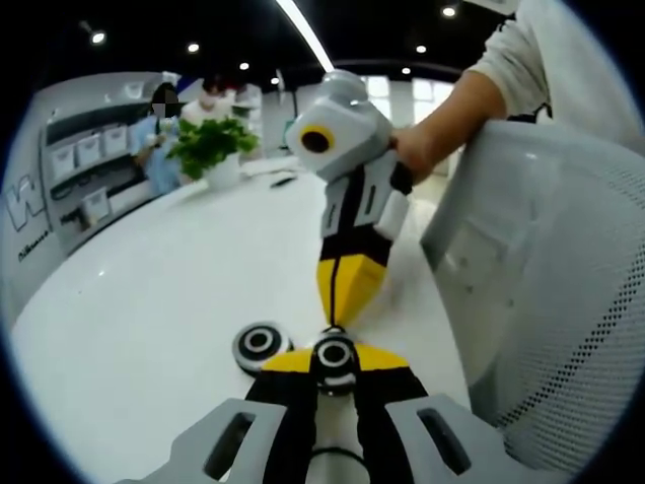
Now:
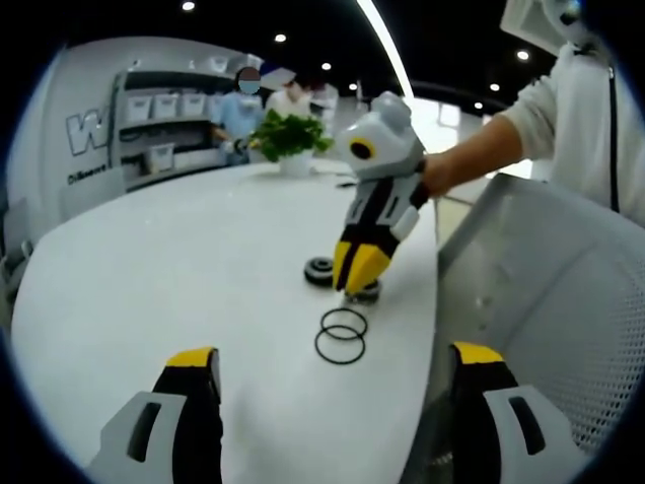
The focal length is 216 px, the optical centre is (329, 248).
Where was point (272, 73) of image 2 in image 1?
[190, 87]
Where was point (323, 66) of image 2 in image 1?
[240, 66]
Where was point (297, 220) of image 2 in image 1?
[224, 251]
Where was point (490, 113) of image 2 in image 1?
[421, 75]
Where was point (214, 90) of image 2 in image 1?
[135, 119]
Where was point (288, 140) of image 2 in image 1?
[208, 149]
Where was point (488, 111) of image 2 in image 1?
[417, 74]
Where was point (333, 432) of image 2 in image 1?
out of view
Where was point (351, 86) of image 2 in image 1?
[273, 81]
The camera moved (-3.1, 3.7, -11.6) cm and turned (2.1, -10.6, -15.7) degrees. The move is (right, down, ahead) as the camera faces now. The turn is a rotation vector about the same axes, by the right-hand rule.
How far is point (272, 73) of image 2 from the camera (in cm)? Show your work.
Match in image 1: (190, 87)
Lens distortion: too large to triangulate
Depth ≈ 268.4 cm
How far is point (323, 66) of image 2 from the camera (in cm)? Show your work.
Match in image 1: (240, 66)
Lens distortion: too large to triangulate
Depth ≈ 332.5 cm
